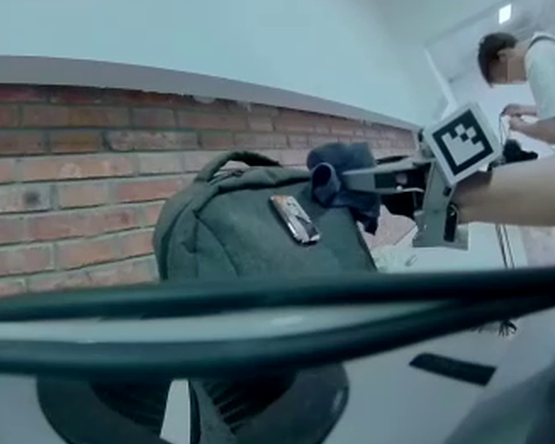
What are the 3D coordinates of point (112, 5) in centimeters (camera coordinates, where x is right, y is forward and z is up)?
(-27.2, 29.1, 39.8)

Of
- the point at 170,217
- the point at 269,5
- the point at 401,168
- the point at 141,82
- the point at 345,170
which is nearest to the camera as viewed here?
the point at 170,217

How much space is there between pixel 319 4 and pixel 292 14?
0.30 m

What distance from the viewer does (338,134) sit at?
1.12 m

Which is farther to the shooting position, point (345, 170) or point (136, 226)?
point (136, 226)

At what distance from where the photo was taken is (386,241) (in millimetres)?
1362

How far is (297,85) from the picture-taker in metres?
0.69

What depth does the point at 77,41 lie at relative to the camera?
25.5 cm

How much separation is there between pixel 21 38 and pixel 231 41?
459 mm

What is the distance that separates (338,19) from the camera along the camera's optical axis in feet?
3.28

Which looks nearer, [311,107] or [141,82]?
[141,82]

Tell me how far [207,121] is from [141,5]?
13.17 inches

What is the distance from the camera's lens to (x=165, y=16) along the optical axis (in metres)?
0.38

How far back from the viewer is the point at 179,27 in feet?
1.32

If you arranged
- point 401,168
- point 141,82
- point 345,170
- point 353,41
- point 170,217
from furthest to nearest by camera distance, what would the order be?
point 353,41 > point 141,82 > point 345,170 > point 401,168 > point 170,217

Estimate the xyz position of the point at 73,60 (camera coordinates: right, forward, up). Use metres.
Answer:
(-0.310, 0.262, 0.257)

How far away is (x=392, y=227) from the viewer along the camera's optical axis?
1.45 m

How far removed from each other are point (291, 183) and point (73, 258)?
40.4cm

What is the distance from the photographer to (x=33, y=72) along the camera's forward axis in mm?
242

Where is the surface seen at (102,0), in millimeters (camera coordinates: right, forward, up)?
(-286, 274, 403)

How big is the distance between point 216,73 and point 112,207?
1.196 ft

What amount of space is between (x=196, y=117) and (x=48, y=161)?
380 millimetres

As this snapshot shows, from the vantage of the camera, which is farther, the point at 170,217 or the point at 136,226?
the point at 136,226
